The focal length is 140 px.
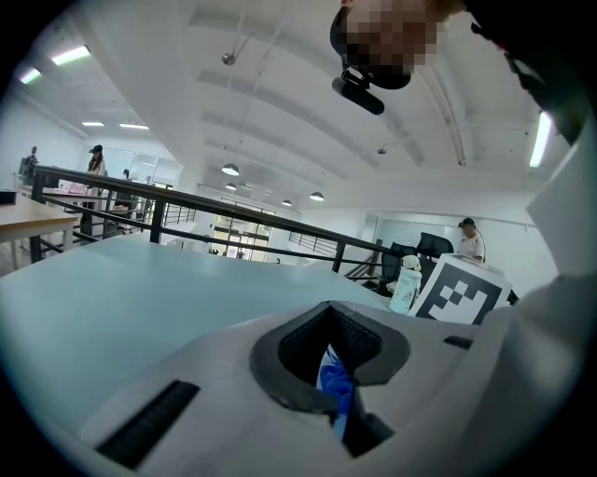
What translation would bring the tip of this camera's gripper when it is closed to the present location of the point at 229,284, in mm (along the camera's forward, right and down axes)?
(288, -226, 111)

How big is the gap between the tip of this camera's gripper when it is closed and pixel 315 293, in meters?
0.44

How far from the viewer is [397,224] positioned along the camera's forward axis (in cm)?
498.1

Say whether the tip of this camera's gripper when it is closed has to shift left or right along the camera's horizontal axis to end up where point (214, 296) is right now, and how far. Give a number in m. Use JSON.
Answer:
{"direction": "left", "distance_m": 0.224}

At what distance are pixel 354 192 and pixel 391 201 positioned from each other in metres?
1.67

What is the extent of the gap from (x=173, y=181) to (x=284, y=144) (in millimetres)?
4203

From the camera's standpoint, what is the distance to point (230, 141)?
4305 mm

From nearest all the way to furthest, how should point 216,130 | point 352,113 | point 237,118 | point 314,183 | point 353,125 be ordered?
point 352,113
point 353,125
point 237,118
point 216,130
point 314,183

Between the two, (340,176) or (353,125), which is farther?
(340,176)

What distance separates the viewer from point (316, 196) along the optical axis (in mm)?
5256

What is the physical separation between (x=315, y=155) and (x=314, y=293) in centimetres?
518.8

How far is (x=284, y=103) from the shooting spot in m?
2.65

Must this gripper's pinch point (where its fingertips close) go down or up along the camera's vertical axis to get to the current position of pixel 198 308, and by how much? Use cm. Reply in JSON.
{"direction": "down", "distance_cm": 11.2}

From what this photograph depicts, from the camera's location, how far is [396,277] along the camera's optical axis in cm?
149.1

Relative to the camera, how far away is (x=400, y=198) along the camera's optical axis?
3638 mm

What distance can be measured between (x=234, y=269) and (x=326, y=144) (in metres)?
4.67

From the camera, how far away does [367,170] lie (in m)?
4.64

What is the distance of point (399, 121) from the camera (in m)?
2.18

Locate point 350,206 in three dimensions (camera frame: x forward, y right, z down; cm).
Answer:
(520.1, 203.0, -103.4)

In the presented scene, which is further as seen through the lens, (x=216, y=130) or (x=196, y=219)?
(x=196, y=219)

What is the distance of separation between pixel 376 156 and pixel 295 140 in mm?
2688

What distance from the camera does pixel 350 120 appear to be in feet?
9.16

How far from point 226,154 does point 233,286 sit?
21.663 feet

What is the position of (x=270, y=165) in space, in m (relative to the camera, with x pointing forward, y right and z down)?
(5.484, -1.186, -2.849)

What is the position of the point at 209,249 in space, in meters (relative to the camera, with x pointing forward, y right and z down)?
(6.616, -4.686, 0.874)

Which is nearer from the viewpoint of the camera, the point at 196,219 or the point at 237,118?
the point at 237,118

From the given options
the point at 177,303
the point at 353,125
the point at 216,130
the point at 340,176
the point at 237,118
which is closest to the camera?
the point at 177,303
